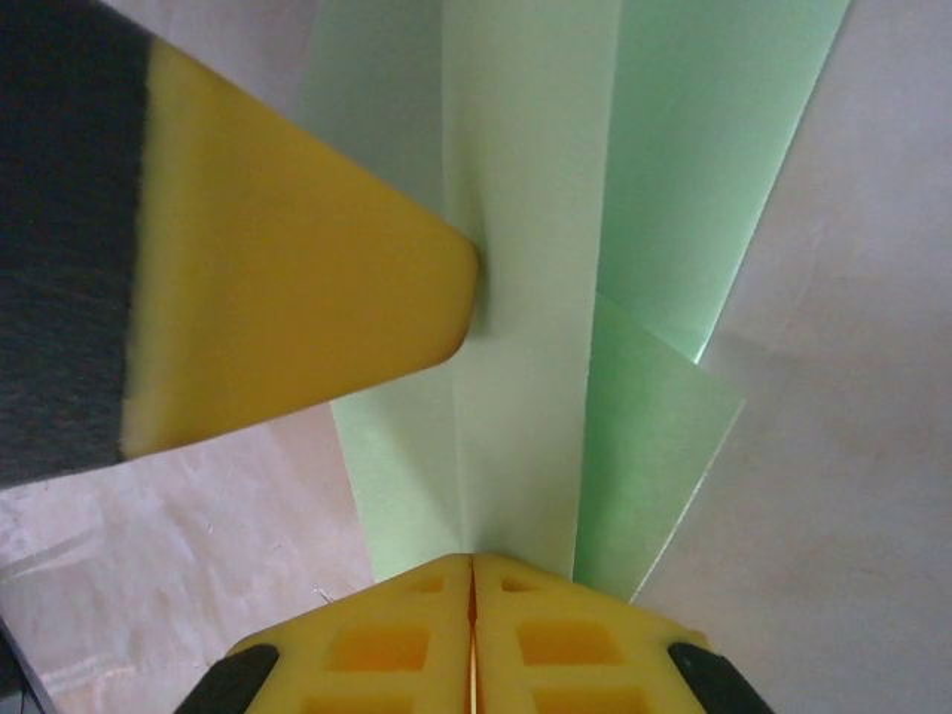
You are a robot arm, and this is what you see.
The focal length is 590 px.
<question>Sideways adjustment for the green paper at x=659, y=423?
A. right 23 mm
B. left 23 mm</question>
<answer>A</answer>
